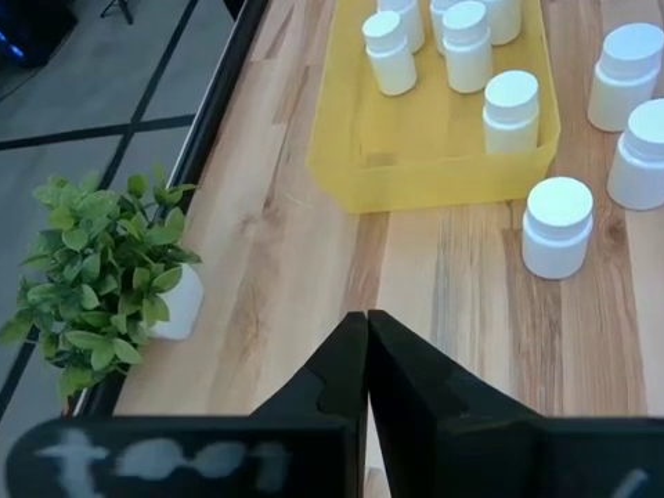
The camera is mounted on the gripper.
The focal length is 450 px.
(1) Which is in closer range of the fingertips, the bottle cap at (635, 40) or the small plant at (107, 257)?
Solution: the small plant
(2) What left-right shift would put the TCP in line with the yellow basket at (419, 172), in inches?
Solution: right: 2.2 inches
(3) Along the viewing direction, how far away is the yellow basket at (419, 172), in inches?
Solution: 13.2 inches
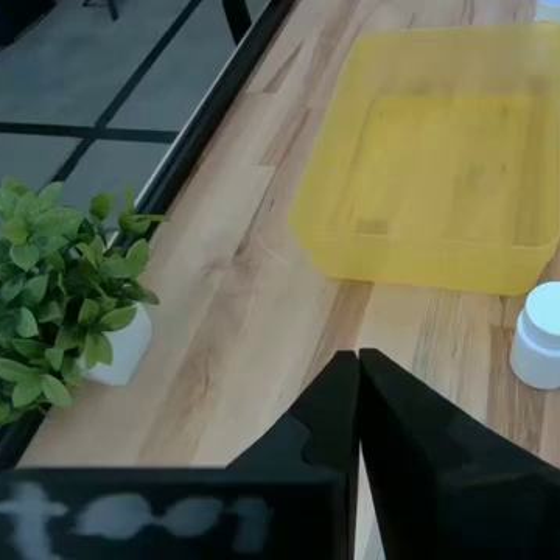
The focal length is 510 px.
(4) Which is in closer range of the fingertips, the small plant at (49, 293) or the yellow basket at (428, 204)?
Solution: the small plant
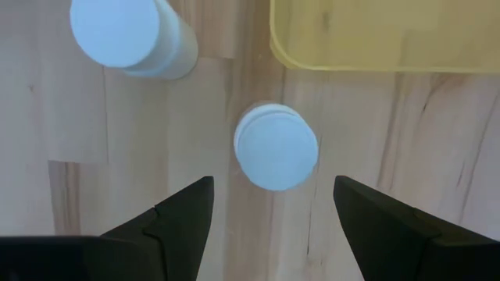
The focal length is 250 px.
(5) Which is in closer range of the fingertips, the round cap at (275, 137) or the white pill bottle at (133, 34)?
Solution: the round cap
